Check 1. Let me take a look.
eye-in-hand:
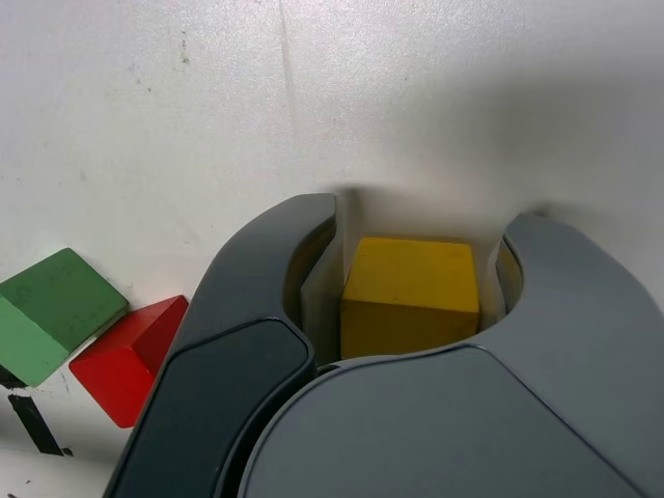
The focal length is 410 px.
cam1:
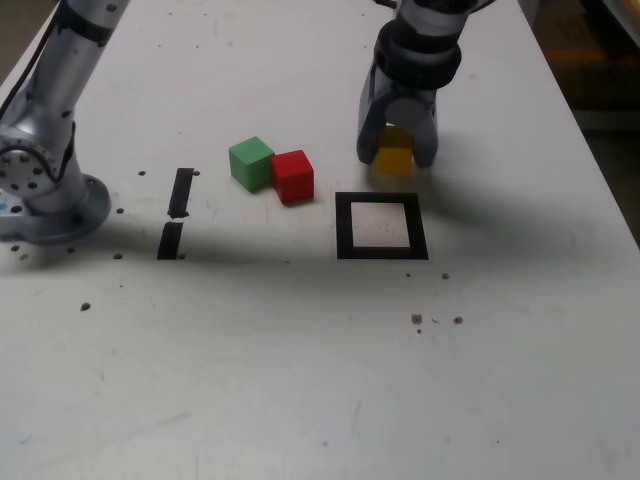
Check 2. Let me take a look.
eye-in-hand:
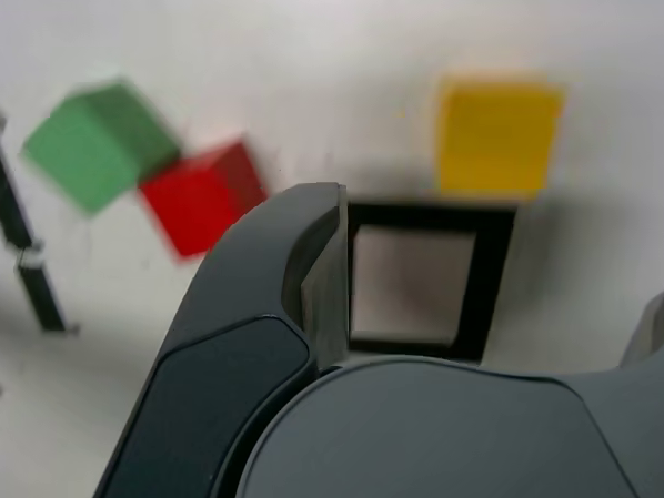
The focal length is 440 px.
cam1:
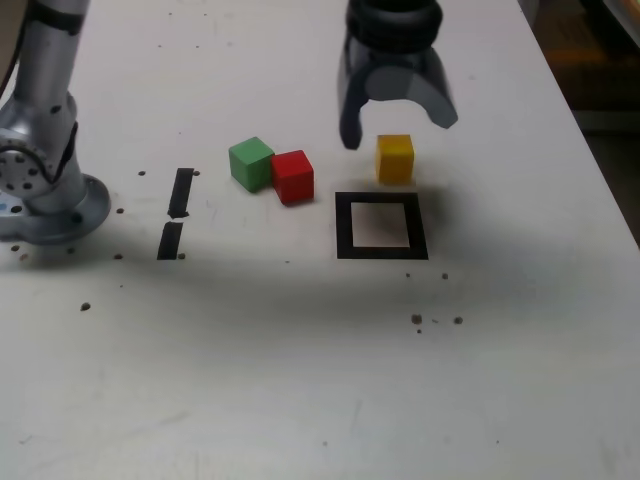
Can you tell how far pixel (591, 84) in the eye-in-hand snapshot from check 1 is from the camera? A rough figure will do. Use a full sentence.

The camera is 12 centimetres from pixel (591, 84) in the eye-in-hand snapshot from check 1.

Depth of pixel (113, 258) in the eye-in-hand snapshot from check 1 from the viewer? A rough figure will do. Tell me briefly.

About 19 centimetres.

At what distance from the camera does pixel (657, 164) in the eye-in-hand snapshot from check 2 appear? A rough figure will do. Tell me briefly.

I'd estimate 18 centimetres.

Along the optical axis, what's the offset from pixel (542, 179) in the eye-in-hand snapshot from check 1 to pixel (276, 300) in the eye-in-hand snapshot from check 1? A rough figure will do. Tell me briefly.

Around -6 centimetres, I think.

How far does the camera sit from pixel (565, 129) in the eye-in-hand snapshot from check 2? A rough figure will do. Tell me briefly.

18 centimetres from the camera.

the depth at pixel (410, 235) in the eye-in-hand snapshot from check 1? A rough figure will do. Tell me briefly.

16 centimetres or so.

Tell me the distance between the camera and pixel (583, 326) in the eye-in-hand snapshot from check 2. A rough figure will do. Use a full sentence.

The camera is 23 centimetres from pixel (583, 326) in the eye-in-hand snapshot from check 2.

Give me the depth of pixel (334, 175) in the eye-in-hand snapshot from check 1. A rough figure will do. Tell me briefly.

It's 15 centimetres away.

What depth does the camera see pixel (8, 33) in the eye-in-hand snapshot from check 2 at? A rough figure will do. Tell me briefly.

Maybe 19 centimetres.

